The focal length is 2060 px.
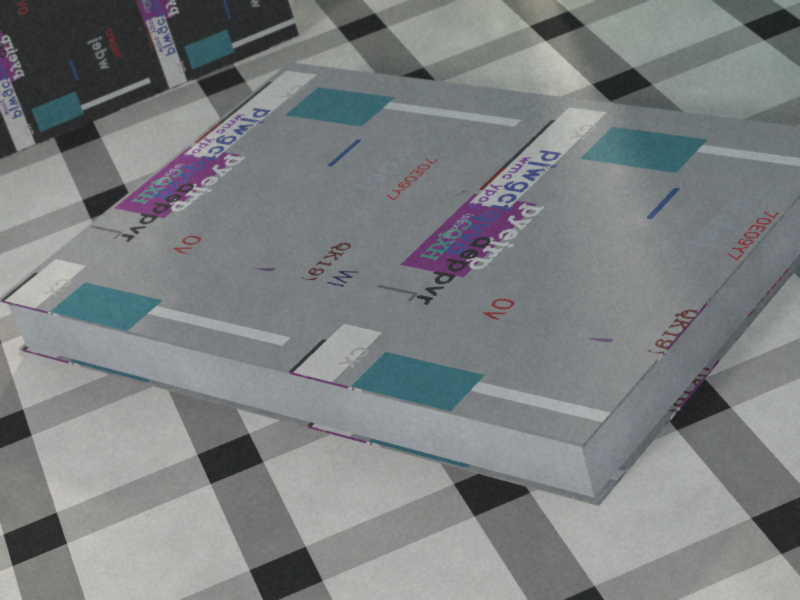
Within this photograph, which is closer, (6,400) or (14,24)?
(6,400)

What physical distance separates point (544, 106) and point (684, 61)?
0.071 metres

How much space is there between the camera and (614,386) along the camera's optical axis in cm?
53.1

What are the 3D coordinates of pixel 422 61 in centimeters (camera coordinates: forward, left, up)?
(75.7, -0.8, 8.8)

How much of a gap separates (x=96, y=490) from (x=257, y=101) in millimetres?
184

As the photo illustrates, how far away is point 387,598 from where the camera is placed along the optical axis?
51.6 cm

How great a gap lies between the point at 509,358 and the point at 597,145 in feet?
0.354

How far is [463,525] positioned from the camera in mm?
532

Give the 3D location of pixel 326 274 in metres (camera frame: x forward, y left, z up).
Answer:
(0.611, 0.022, 0.008)

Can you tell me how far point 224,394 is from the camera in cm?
60.4

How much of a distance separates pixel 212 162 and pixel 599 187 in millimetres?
144

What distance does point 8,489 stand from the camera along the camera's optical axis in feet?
1.959

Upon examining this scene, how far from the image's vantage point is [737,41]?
710 mm

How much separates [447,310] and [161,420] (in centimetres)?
9.4

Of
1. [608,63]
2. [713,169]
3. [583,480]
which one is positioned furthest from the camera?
[608,63]

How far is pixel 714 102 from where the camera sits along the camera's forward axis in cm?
68.0

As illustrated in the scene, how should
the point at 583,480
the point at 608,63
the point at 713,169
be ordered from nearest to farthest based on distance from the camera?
the point at 583,480
the point at 713,169
the point at 608,63

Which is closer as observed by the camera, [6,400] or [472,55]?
[6,400]

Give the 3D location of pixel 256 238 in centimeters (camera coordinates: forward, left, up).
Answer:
(63.9, 4.5, 1.9)

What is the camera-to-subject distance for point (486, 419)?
53.3 centimetres

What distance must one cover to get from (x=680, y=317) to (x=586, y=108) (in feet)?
0.414

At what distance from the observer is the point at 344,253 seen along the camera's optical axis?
0.619m
